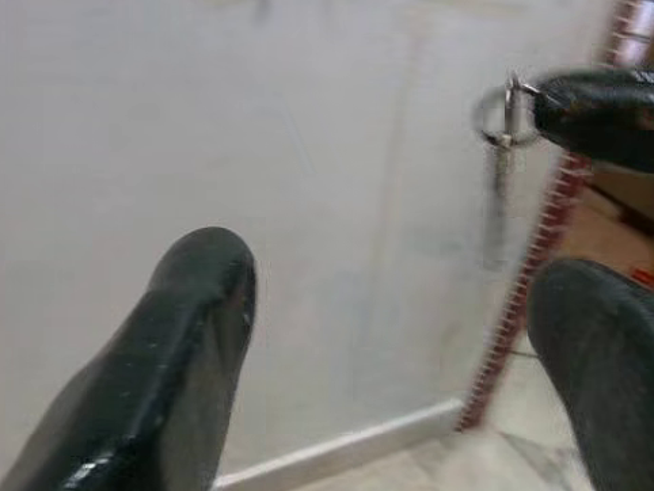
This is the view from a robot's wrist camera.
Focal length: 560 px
**Question:** Quick one: depth of pixel (348, 381)? Roughly is fine.
**Answer:** It's 0.90m away.

**Question:** Which is closer to where the photo was taken from, pixel (248, 299) or pixel (322, 349)?
**Answer:** Pretty sure it's pixel (248, 299).

**Question:** Let me know the depth of pixel (219, 280). Roughly is fine.
**Answer:** Its depth is about 0.09m.

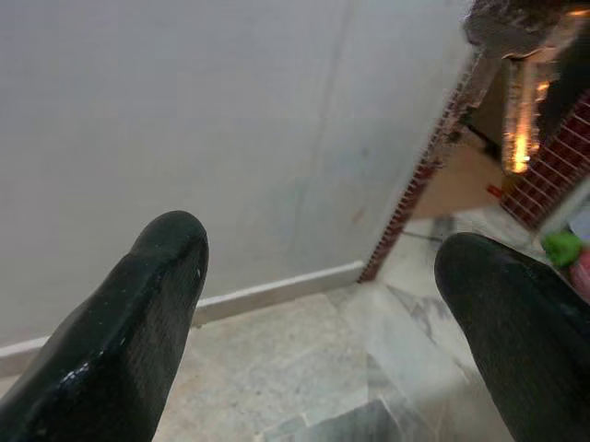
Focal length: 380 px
**Question:** Quick one: depth of pixel (438, 130)? Roughly is fine.
**Answer:** It's 0.84m away.

**Question:** Let me know the depth of pixel (249, 392). Roughly is fine.
**Answer:** Its depth is about 0.87m.

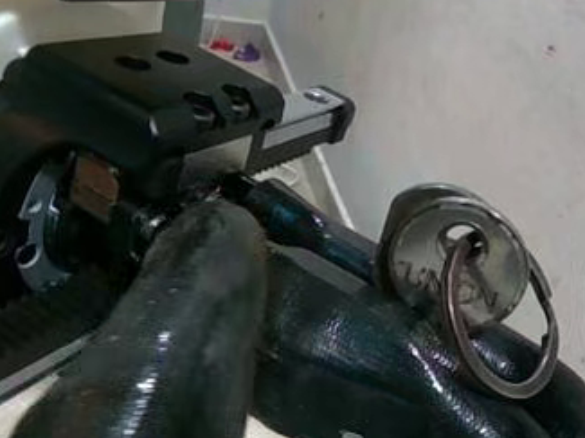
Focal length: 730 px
**Question:** Quick one: depth of pixel (17, 152)? Roughly is fine.
**Answer:** It's 0.12m away.

**Question:** Let me know the depth of pixel (438, 233). Roughly is fine.
**Answer:** Its depth is about 0.12m.

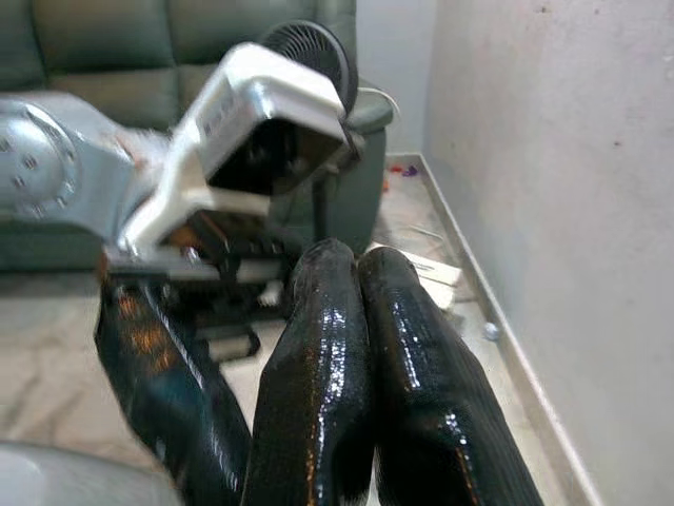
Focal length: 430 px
**Question:** Quick one: depth of pixel (637, 193)? Roughly is fine.
**Answer:** It's 0.68m away.

**Question:** Let me know the depth of pixel (20, 110). Roughly is fine.
**Answer:** Its depth is about 0.19m.

